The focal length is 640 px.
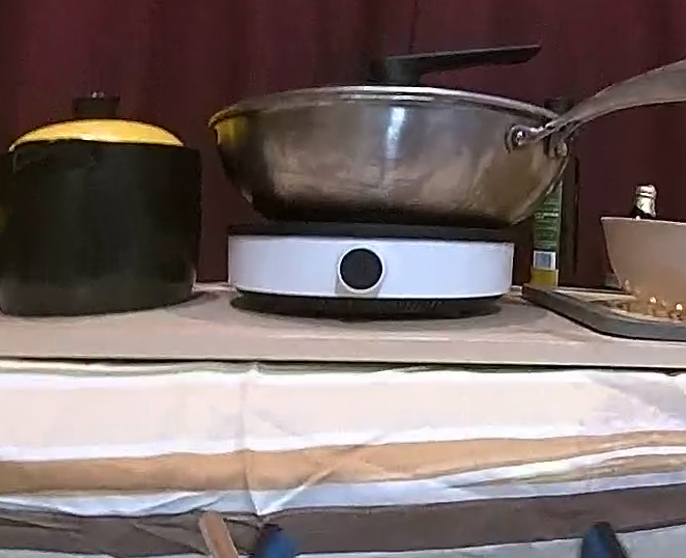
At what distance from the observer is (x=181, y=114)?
0.869m

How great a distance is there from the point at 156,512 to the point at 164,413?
6.0 centimetres

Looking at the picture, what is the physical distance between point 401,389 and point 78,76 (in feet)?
2.367

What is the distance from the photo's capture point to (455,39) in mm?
830

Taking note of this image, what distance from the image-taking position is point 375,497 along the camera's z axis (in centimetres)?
33.3

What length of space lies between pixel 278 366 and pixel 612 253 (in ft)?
0.983

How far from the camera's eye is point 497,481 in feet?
1.091

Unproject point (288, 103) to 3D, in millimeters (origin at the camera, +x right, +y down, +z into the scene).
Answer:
(-41, -128, 452)

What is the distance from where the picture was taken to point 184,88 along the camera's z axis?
34.02 inches

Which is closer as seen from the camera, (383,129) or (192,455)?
(192,455)

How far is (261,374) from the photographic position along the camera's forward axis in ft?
1.312

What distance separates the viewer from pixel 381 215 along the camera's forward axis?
46.2cm

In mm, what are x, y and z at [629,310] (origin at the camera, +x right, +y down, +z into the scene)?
(240, 22, 500)

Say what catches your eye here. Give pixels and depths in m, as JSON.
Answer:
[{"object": "steel wok", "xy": [397, 146], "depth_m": 0.438}, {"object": "yellow lid", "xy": [97, 132], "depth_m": 0.507}, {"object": "white induction hob", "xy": [371, 271], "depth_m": 0.443}, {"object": "striped cloth", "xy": [335, 457], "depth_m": 0.343}]

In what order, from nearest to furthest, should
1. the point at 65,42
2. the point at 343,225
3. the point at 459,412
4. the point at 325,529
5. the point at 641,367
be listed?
the point at 325,529, the point at 459,412, the point at 641,367, the point at 343,225, the point at 65,42

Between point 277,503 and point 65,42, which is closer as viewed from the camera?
point 277,503

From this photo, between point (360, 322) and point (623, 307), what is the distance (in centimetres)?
22.4

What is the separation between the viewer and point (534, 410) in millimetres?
364
